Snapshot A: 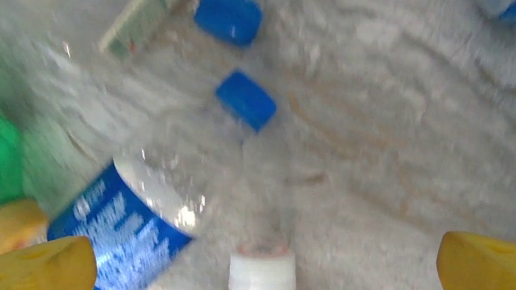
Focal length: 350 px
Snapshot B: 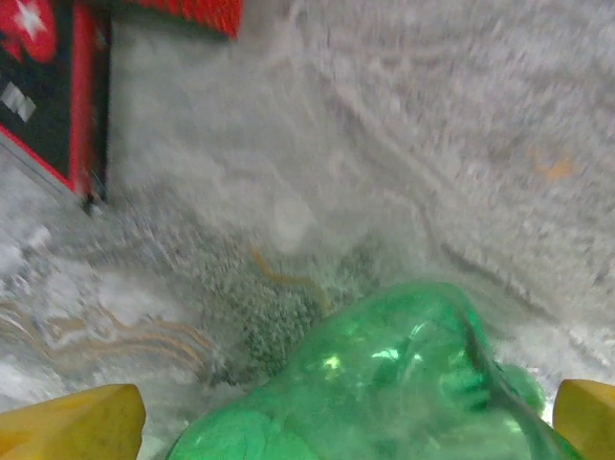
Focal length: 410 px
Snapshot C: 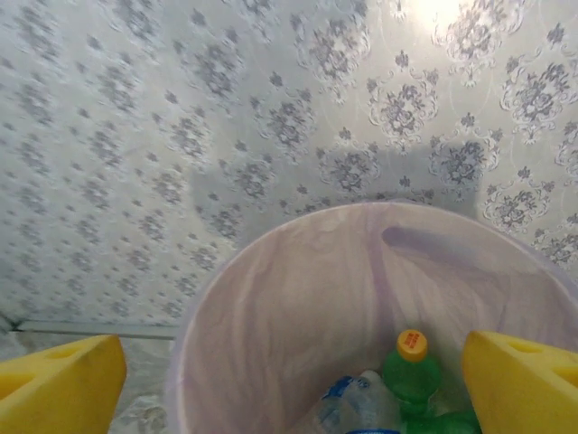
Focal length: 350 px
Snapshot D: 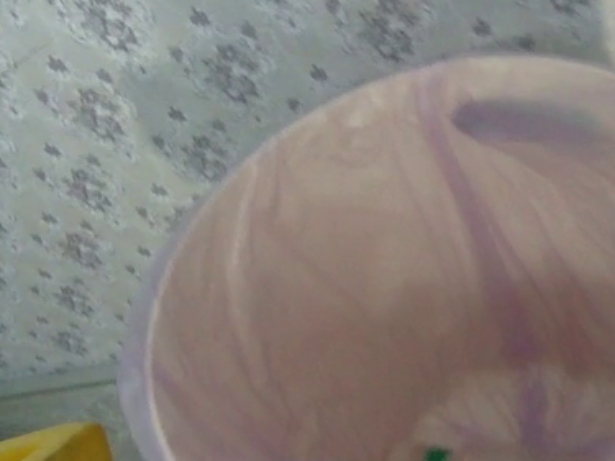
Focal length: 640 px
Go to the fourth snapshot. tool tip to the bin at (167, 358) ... 221 mm.
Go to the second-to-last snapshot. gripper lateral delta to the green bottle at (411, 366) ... Right by 128 mm.
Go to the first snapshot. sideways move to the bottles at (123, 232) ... Left by 58 mm.
